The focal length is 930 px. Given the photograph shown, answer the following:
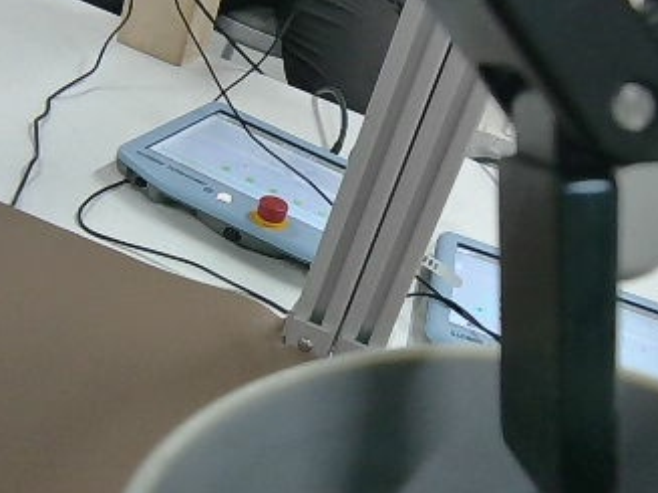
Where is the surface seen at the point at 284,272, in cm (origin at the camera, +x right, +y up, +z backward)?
(-4.1, -2.5, -88.3)

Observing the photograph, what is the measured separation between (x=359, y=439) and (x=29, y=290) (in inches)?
18.81

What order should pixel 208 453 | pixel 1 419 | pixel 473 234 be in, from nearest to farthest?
pixel 208 453 < pixel 1 419 < pixel 473 234

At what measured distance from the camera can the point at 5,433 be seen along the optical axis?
480 millimetres

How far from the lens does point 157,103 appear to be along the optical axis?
112.0cm

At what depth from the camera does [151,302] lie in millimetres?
608

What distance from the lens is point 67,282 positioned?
0.601 meters

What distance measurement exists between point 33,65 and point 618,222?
1095 mm

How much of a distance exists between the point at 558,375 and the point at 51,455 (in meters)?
0.413

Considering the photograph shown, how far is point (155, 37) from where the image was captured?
1228mm

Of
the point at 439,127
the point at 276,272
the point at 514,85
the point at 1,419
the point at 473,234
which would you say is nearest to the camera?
the point at 514,85

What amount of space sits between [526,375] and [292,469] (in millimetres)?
41

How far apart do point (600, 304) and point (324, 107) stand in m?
1.187

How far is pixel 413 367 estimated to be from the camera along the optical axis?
0.143 metres

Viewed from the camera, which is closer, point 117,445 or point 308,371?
point 308,371

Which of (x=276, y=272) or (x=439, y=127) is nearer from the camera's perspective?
(x=439, y=127)

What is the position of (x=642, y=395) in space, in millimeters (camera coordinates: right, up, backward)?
(45, -21, -131)

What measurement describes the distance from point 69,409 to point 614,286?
0.444m

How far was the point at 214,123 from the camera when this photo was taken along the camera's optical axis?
1.049 meters

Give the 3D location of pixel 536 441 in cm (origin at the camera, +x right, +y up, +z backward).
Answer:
(2.6, -2.5, -11.6)

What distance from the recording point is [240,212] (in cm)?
89.0

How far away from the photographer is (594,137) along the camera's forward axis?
98 millimetres
